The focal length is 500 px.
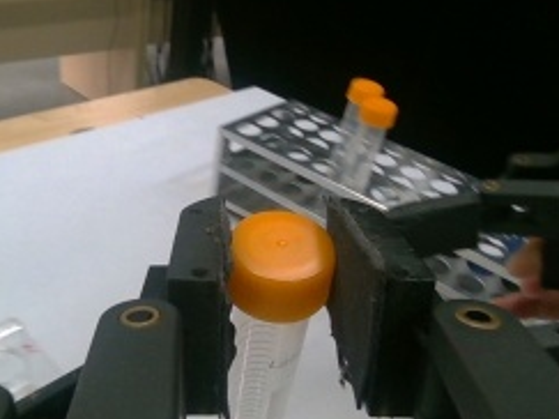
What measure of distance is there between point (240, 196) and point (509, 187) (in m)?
0.234

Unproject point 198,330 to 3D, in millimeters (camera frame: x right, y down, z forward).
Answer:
(-13, 19, 77)

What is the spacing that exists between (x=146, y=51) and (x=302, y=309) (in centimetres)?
189.0

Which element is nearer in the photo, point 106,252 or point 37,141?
point 106,252

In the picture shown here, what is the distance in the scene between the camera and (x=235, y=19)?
59.77 inches

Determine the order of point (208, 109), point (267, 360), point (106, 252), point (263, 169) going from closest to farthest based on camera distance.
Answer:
1. point (267, 360)
2. point (106, 252)
3. point (263, 169)
4. point (208, 109)

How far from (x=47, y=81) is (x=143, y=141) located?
6.760ft

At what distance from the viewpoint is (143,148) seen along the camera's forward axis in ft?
1.588

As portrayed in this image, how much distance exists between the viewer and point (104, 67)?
1.772 m

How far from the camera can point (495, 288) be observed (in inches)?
12.74

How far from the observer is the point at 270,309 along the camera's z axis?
3.68 inches

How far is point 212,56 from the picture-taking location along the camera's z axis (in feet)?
5.315

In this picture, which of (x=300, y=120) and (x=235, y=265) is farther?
(x=300, y=120)

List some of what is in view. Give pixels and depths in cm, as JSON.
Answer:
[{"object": "orange-capped tube", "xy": [267, 337], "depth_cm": 10.1}]

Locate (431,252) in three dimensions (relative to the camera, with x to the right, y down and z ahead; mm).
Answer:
(59, 17, 204)

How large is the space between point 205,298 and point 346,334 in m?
0.030

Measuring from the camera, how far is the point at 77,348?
27.1 centimetres

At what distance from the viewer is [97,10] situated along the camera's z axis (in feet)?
5.311
